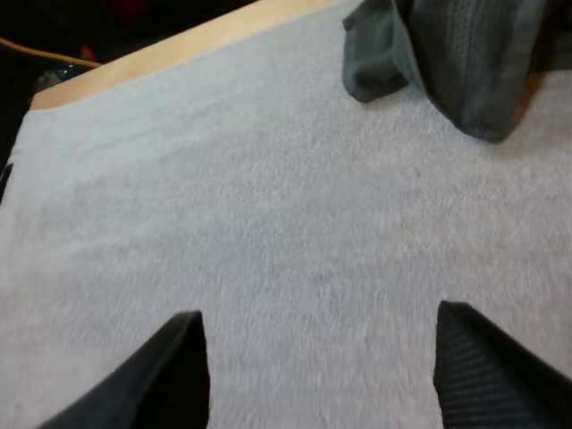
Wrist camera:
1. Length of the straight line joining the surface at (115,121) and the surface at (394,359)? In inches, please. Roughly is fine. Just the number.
21
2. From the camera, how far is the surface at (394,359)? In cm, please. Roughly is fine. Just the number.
41
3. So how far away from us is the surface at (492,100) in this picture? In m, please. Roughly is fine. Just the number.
0.43
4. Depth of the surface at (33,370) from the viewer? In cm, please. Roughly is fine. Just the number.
61
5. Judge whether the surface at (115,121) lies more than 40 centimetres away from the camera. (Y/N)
Y
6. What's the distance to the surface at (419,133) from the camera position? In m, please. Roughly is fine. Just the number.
0.49
